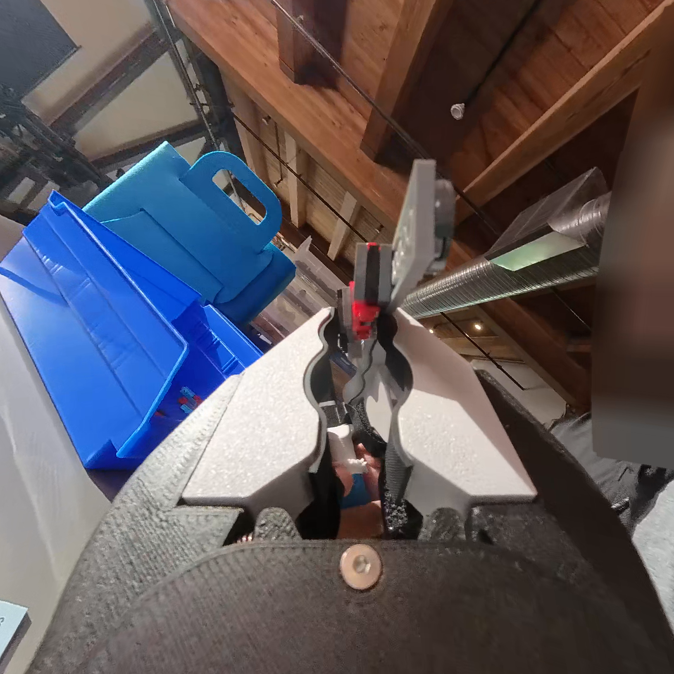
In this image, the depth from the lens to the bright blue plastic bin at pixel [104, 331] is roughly 25.7 cm.
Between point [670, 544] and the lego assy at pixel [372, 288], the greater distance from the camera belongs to point [670, 544].
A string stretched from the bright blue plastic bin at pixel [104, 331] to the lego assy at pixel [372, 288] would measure 23.4 cm.
